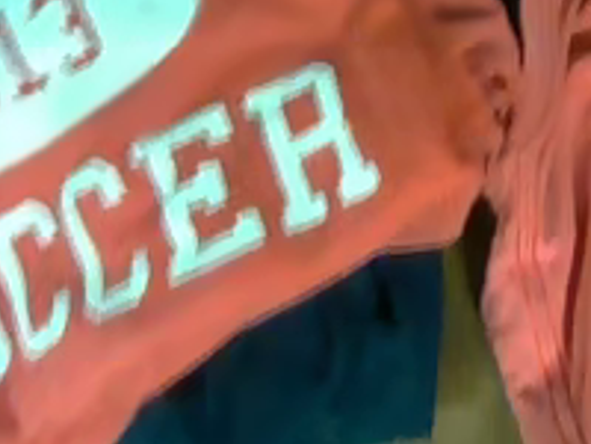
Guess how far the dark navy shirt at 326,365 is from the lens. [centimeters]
The range from the camera to the dark navy shirt at 326,365 is 34.8 centimeters.
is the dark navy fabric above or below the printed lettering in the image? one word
Below
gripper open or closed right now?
Can't tell, no gripper clearly visible
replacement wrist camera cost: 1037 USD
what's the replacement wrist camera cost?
The replacement wrist camera costs 1037 USD.
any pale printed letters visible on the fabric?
Yes, there are
